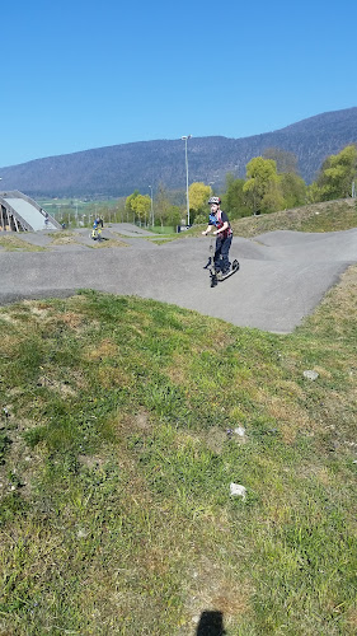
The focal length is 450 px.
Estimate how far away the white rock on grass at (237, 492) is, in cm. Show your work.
Edges: (230, 483), (245, 499)
Actual span ≈ 31.3 cm
Apparent span = √((245 − 230)² + (499 − 483)²) = 22 px
Distance = focal length × actual span ÷ apparent span = 450 × 31.3 ÷ 22 = 640.2 cm
